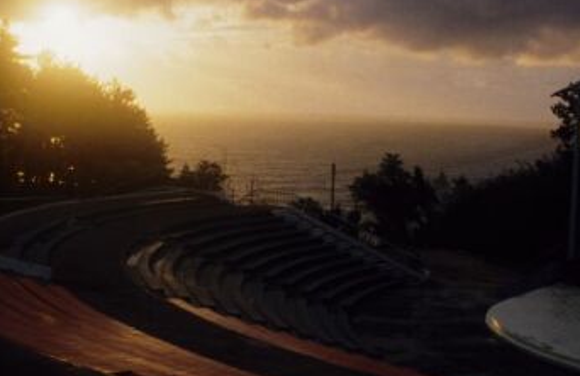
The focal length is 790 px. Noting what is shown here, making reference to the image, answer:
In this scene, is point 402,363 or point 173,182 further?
point 173,182

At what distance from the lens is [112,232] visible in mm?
19565

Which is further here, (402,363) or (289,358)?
(402,363)

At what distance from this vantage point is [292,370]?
945 cm

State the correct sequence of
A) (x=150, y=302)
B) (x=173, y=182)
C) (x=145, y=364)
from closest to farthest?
1. (x=145, y=364)
2. (x=150, y=302)
3. (x=173, y=182)

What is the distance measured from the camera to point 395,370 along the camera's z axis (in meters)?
11.7

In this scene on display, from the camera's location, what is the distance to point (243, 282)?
59.2 feet

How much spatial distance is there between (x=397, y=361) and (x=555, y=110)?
3595 cm

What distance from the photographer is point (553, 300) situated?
18.8 metres

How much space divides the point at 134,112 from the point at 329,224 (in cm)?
2150

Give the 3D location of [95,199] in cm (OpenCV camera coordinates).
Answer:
(-636, 37, 2549)

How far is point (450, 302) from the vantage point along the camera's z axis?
68.1 ft

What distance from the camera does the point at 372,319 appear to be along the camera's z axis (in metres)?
18.7

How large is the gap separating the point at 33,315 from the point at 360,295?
11572mm

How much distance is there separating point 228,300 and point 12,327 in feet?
23.8

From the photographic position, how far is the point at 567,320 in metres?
16.8

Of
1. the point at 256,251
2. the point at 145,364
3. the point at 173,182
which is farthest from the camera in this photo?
the point at 173,182

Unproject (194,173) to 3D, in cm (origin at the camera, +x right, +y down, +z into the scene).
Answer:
(-548, -81, 4474)

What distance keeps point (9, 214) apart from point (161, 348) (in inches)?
503

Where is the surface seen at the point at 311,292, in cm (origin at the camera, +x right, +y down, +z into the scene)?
(51, 260, 1964)

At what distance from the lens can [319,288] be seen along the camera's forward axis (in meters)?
20.2

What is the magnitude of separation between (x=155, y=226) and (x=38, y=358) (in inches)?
539
